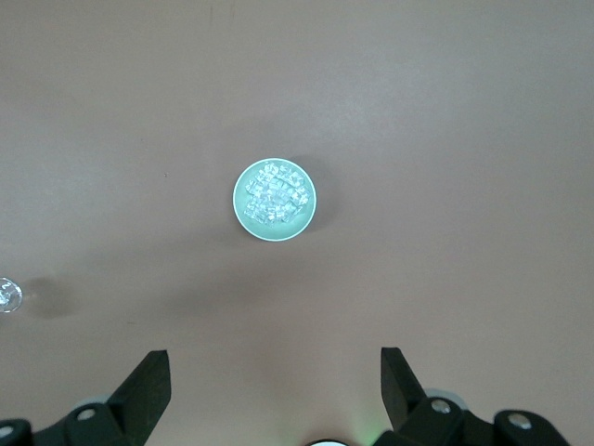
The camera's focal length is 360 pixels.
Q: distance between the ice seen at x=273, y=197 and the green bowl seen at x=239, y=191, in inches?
Approximately 2.2 in
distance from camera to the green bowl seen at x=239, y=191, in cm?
Approximately 58.8 cm
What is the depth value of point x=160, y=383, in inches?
Approximately 5.4 in
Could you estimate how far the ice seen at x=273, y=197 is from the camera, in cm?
Approximately 59.9 cm
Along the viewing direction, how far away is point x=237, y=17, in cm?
Approximately 57.9 cm
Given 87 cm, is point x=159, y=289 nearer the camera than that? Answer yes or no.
Yes
